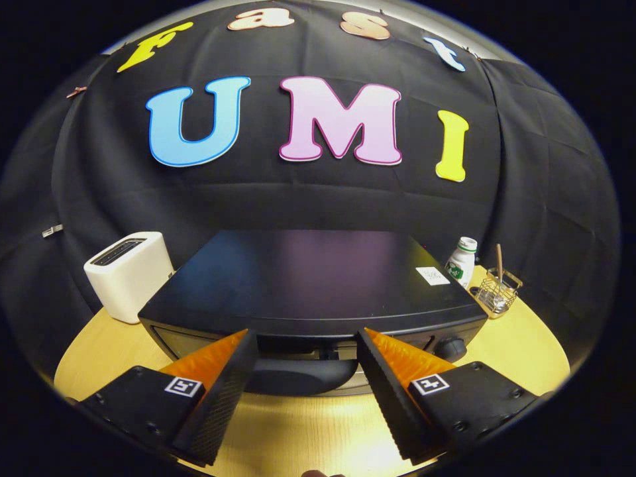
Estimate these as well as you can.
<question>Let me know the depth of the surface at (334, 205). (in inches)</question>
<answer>24.4</answer>
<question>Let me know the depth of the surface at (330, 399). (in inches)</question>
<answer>8.4</answer>
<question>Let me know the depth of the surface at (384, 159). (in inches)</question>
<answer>23.2</answer>
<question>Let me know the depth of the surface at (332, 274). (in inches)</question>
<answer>8.4</answer>
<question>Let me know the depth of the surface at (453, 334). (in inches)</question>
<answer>5.8</answer>
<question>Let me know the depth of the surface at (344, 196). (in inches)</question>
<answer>24.1</answer>
